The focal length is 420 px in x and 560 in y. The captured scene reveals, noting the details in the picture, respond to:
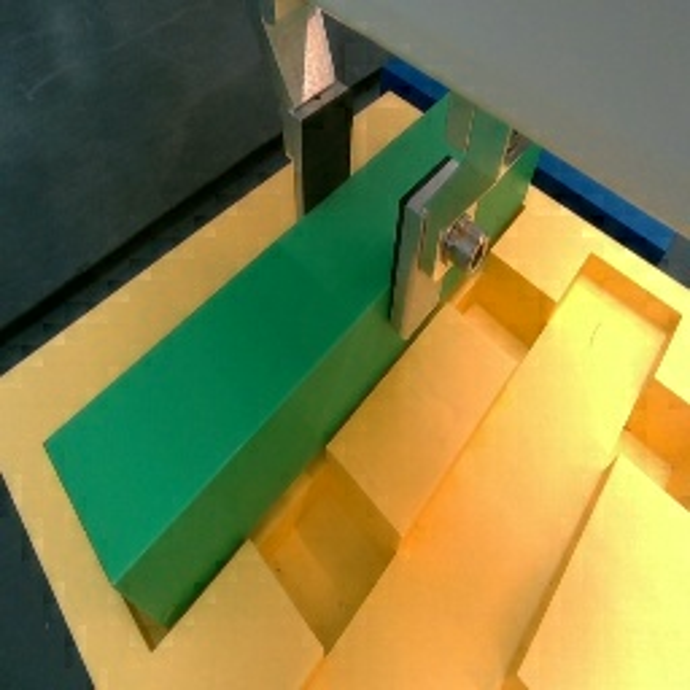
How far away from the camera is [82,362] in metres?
0.155

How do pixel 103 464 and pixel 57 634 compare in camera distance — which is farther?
pixel 57 634

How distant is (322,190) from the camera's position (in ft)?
0.478

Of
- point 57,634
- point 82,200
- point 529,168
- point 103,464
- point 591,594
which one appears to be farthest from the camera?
point 82,200

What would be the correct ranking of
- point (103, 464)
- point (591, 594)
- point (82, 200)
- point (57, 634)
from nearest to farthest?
point (103, 464)
point (591, 594)
point (57, 634)
point (82, 200)

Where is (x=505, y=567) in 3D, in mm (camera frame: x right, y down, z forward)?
(54, 53, 134)

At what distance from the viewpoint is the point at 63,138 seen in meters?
0.236

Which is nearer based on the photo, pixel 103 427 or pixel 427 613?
pixel 103 427

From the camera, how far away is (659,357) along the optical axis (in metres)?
0.170

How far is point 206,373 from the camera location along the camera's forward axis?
11.2 centimetres

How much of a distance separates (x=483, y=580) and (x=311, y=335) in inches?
3.14

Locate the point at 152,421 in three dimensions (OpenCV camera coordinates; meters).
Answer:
(-0.046, 0.014, 0.105)

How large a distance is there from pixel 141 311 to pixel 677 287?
0.224m

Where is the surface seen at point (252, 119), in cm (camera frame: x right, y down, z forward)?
(-6.0, -12.1, 29.8)

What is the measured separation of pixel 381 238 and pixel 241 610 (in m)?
0.094

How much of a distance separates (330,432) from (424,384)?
3.8cm

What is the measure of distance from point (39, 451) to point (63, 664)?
0.214 ft

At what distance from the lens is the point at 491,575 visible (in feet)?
0.436

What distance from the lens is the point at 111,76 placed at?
248 mm

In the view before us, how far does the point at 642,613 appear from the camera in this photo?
0.393 ft

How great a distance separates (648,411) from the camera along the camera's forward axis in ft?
0.540

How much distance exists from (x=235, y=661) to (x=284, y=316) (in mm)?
72

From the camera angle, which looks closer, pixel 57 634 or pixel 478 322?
pixel 57 634
